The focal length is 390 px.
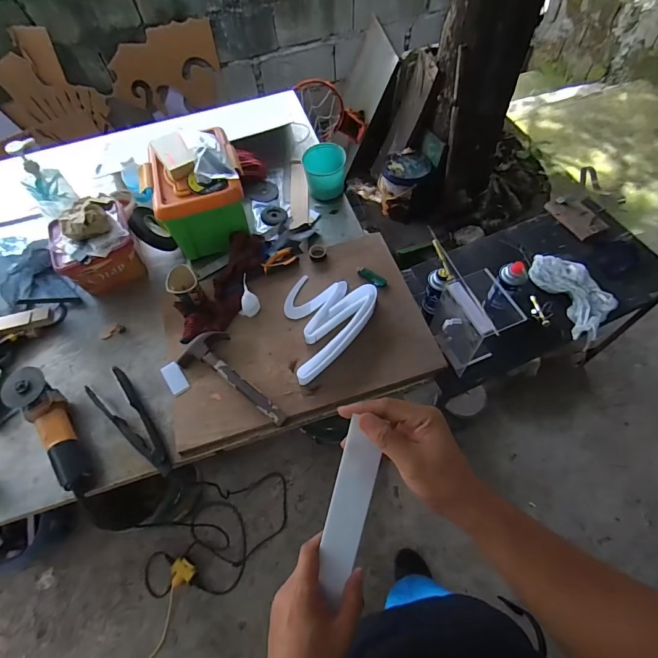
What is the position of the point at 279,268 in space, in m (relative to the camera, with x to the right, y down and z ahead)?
(-0.127, -0.157, 1.003)

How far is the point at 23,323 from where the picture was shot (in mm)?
960

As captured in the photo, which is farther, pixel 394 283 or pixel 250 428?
pixel 394 283

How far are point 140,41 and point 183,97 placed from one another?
10.56 inches

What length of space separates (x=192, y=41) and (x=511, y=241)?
1656 millimetres

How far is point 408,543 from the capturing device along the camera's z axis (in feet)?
4.298

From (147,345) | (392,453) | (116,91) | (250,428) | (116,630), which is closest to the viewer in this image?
(392,453)

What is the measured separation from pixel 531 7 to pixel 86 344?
5.772 feet

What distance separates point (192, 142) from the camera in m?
0.943

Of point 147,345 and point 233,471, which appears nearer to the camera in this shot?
point 147,345

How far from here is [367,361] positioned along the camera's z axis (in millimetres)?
865

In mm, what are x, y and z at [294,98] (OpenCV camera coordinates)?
(-120, -795, 1336)

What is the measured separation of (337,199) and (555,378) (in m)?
1.064

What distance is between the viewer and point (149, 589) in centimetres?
129.8

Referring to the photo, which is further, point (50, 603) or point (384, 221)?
point (384, 221)

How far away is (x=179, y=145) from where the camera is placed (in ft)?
3.170

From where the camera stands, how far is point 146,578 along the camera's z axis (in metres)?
1.310

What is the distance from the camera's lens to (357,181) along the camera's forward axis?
202.8 centimetres

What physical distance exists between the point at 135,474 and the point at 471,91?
170.3 cm

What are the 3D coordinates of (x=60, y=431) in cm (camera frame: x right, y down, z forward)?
(-54.5, 20.8, 78.5)

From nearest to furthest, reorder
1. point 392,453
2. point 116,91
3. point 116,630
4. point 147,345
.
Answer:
1. point 392,453
2. point 147,345
3. point 116,630
4. point 116,91

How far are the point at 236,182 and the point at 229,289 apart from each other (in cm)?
25.4

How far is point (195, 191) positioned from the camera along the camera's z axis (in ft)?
3.005
